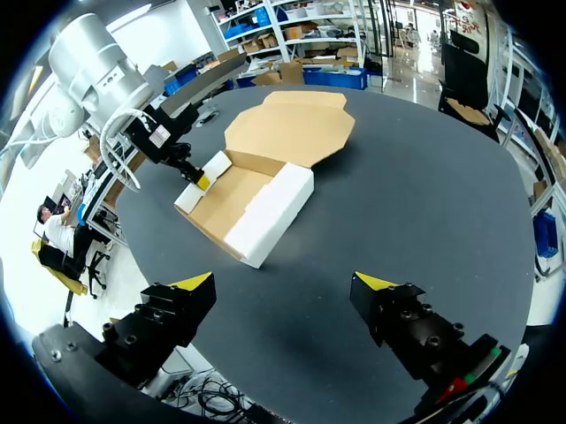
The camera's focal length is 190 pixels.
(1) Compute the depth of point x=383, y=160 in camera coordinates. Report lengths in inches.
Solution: 10.9 in
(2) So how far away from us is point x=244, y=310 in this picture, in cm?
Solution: 20.9 cm
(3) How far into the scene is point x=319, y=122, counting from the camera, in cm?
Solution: 27.8 cm
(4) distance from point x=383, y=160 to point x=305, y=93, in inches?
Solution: 7.9 in
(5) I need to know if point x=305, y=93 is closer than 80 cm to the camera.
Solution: yes
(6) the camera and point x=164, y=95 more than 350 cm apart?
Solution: no
